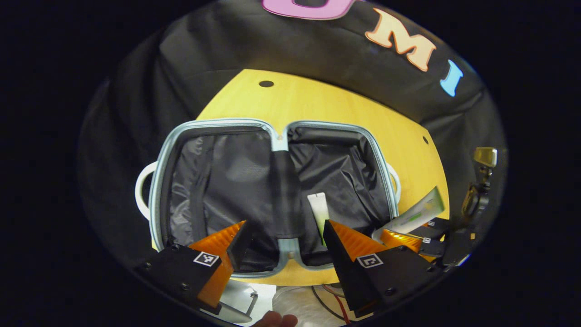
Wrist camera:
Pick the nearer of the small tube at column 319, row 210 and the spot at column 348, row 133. The small tube at column 319, row 210 is nearer the lens.
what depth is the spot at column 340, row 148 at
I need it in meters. 0.343m, roughly.
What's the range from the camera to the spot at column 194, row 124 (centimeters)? The camera is 24.4cm from the spot at column 194, row 124.
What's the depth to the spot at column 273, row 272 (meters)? The depth is 0.175m.
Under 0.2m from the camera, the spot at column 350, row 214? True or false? false
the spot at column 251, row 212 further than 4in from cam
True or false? true
